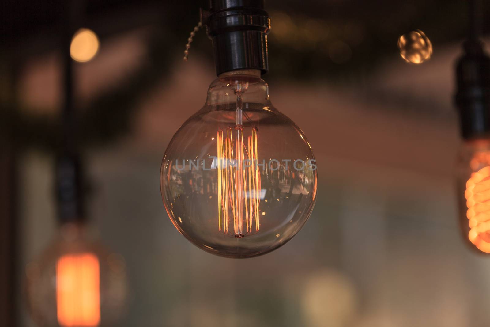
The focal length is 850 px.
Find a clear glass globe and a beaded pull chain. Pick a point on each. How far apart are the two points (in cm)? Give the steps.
Clear glass globe: at (238, 172), depth ≈ 47.8 cm
Beaded pull chain: at (190, 40), depth ≈ 51.3 cm
Gap in the image plane ≈ 8.4 cm
Depth gap = 51.3 − 47.8 = 3.5 cm
Straight-line distance = √(gap in the image plane² + depth gap²) = √(8.4² + 3.5²) = 9.1 cm
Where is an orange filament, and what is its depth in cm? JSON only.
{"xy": [238, 182], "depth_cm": 47.9}
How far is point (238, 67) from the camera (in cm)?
48.7
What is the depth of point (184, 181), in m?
0.480
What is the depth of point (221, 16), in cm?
48.8
